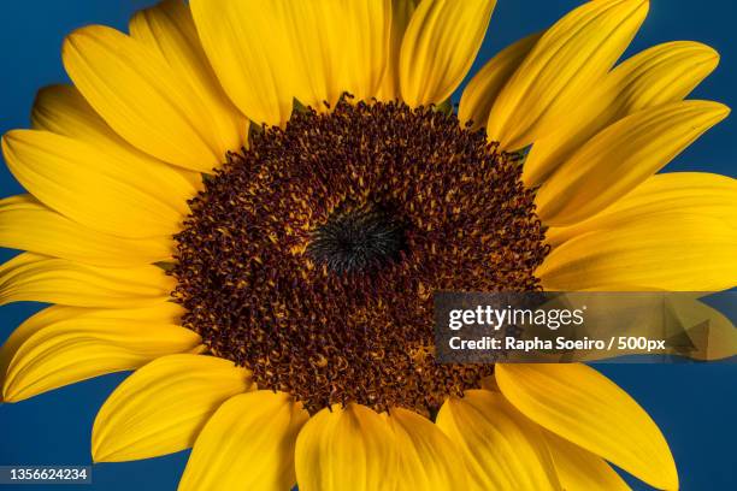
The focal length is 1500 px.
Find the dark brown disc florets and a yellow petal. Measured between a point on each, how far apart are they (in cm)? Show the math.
Dark brown disc florets: pixel (353, 253), depth ~ 32.1 cm
Yellow petal: pixel (621, 159), depth ~ 31.1 cm
Gap across the image ~ 5.9 cm
Depth gap = 32.1 - 31.1 = 1.0 cm
Straight-line distance = sqrt(gap across the image**2 + depth gap**2) = sqrt(5.9**2 + 1.0**2) = 6.0 cm
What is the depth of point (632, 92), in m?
0.322
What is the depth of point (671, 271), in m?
0.302
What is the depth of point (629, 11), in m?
0.327
